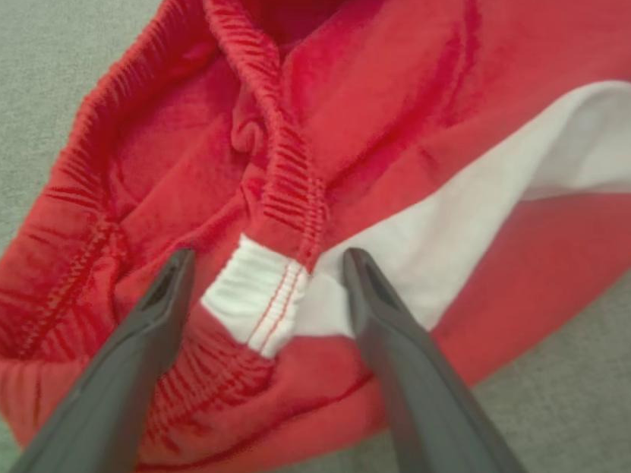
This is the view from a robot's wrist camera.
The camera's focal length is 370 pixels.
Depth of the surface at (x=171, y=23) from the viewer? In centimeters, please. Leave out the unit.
11.3
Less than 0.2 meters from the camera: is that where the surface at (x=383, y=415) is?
yes
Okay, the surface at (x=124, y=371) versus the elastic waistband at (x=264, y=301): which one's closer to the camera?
surface at (x=124, y=371)
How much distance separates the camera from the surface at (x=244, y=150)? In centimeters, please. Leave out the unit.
11.5
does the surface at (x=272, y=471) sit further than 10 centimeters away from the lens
no
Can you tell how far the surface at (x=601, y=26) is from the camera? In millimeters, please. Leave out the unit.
133
